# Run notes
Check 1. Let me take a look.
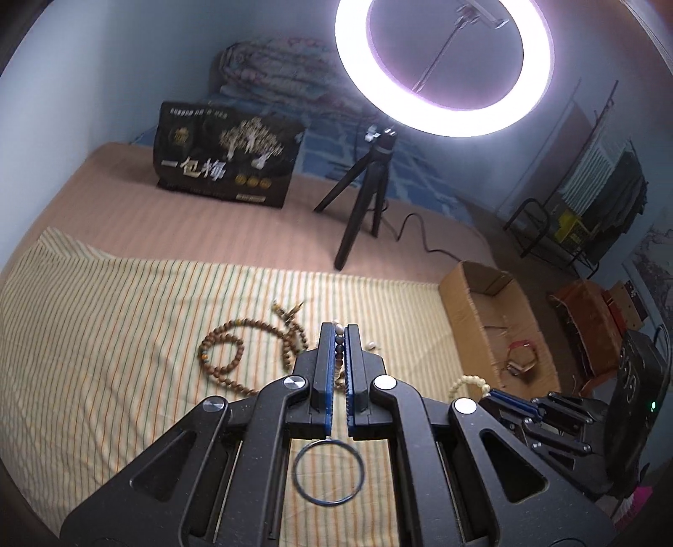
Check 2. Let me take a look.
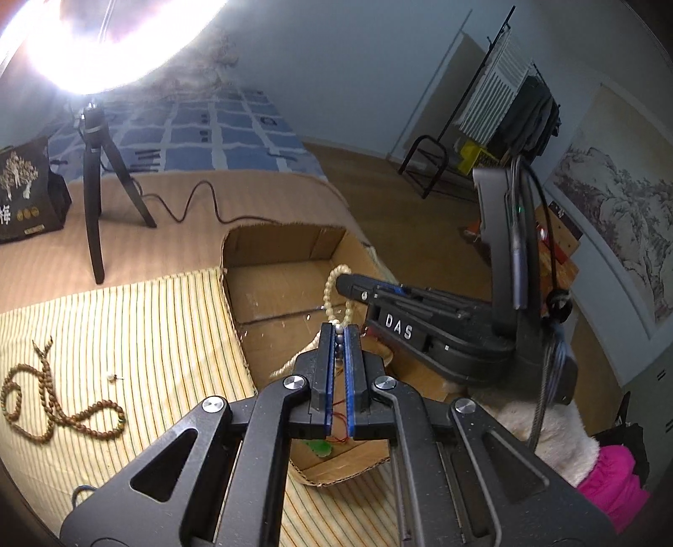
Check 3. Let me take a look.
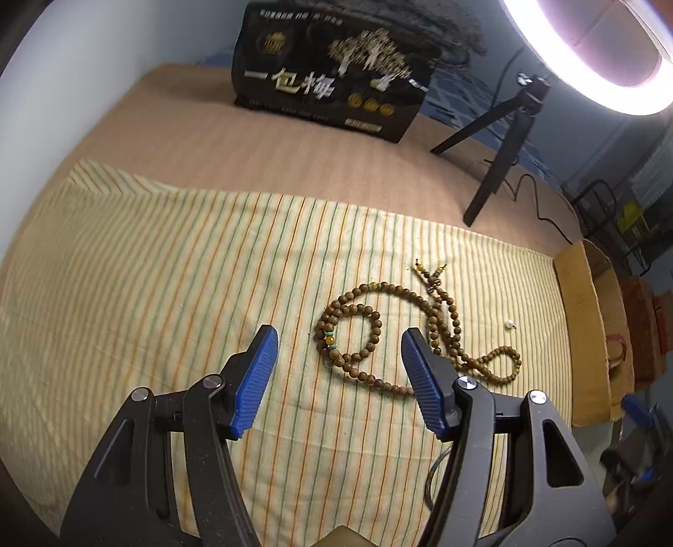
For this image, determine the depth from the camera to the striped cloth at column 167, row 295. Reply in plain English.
Around 0.156 m.
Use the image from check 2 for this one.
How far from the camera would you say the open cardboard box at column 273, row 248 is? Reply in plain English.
Close to 0.318 m.
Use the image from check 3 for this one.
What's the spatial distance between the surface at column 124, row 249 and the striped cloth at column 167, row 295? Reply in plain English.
Somewhere around 0.062 m.
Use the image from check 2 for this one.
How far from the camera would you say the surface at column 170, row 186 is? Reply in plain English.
Looks like 0.370 m.
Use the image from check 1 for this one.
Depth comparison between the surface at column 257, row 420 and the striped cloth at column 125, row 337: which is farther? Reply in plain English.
The striped cloth at column 125, row 337 is deeper.
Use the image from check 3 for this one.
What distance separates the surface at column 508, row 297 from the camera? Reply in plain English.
Depth: 0.236 m.
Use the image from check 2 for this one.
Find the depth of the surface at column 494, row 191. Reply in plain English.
0.100 m from the camera.
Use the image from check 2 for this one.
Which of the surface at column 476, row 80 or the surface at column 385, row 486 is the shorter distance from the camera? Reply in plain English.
The surface at column 385, row 486 is in front.
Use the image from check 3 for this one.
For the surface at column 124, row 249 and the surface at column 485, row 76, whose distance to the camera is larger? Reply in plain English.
The surface at column 485, row 76 is further away.
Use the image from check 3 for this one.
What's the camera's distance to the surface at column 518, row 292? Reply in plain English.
Around 0.244 m.
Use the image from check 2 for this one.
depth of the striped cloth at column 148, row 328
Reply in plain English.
Close to 0.212 m.
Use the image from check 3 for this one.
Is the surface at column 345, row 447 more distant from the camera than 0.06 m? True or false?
true
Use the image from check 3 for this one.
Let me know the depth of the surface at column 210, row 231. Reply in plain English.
0.188 m.
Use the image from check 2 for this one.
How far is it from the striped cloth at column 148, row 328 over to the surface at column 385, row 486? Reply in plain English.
My estimate is 0.293 m.
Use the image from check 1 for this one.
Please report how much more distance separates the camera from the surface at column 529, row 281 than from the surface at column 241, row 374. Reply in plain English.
1.147 m behind.
